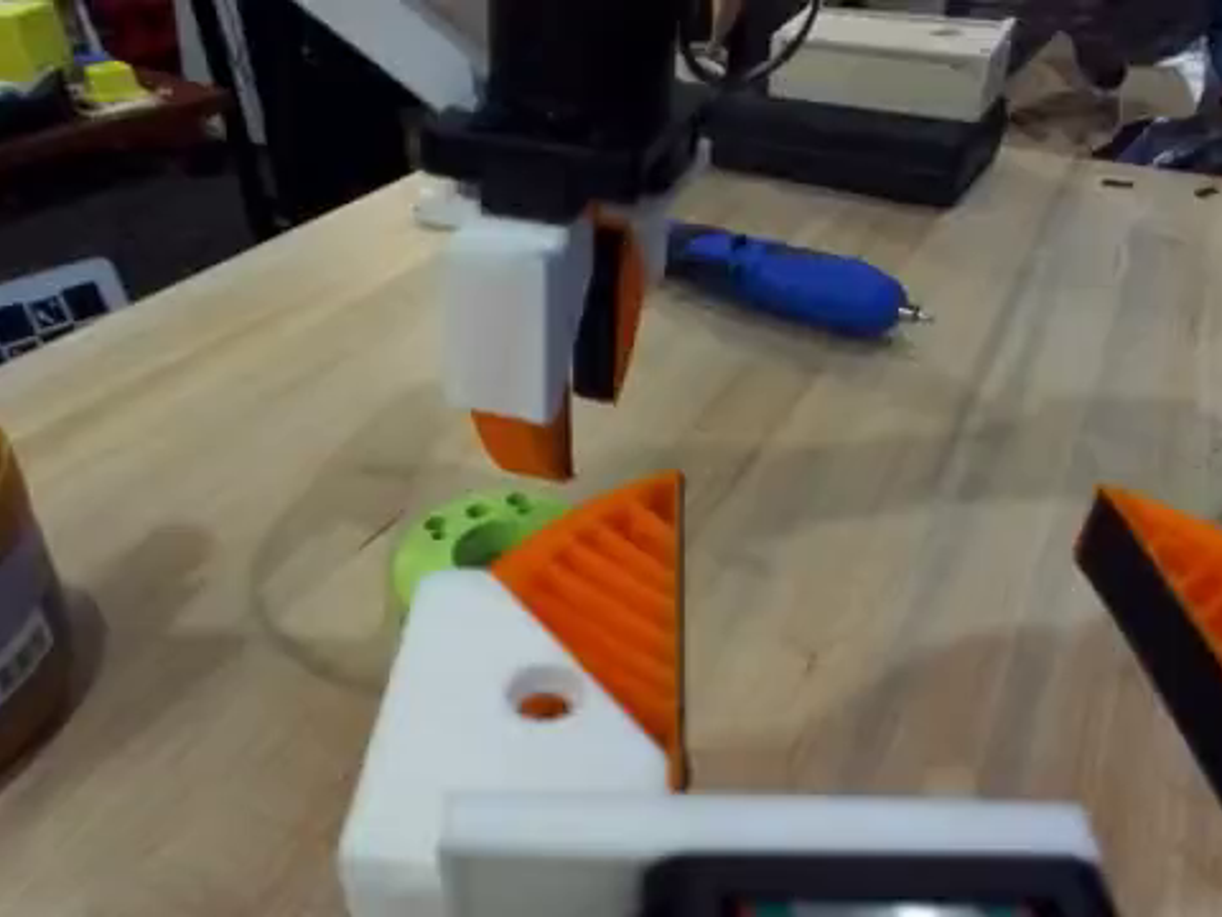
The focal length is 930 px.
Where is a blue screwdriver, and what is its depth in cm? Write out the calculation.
Position in the image: (826, 291)
Opposite edges: (788, 320), (803, 251)
Span in pixels = √((803 - 788)² + (320 - 251)²) = 71 px
Real span ≈ 4.5 cm
Distance = focal length · real span / span in pixels = 930 · 4.5 / 71 = 58.9 cm
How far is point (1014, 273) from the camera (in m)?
0.67
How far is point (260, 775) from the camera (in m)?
0.34
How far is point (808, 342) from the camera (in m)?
0.59
